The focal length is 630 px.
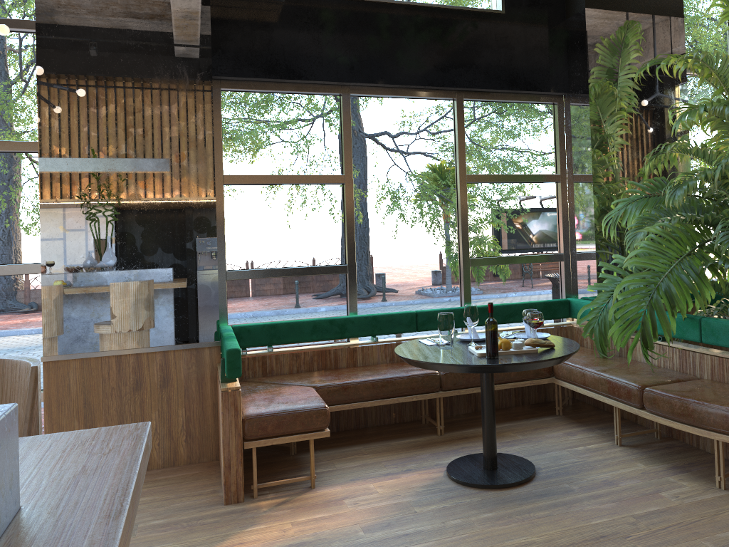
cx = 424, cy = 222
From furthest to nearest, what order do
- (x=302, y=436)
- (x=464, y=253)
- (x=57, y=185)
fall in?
(x=464, y=253), (x=57, y=185), (x=302, y=436)

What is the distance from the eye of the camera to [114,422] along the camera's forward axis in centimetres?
397

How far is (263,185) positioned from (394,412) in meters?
1.99

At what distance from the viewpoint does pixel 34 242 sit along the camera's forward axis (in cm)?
424

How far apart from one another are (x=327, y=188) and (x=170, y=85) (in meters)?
1.36

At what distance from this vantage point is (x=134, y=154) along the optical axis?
4065mm

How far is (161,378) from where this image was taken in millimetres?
4071

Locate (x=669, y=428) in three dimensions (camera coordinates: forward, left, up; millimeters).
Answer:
(4294, -1665, -1395)

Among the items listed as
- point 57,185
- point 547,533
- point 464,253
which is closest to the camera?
point 547,533

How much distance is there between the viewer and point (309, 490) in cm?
361

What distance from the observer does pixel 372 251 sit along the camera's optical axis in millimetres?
5029

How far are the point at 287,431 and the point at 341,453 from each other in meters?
0.76

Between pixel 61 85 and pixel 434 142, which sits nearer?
pixel 61 85

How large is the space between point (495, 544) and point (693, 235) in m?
2.53

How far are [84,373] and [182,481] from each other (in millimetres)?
913

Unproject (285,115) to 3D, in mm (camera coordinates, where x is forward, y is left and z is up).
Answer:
(4836, 1065, 825)

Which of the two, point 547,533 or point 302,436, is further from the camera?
point 302,436

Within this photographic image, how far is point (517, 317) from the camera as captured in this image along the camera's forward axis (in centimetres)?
522

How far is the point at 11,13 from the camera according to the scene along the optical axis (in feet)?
13.9

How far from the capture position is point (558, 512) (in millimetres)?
3198

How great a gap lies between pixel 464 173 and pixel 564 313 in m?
1.46

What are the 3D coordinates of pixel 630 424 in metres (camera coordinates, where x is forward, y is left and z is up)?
(4.58, -1.49, -1.46)

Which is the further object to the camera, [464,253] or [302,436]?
[464,253]
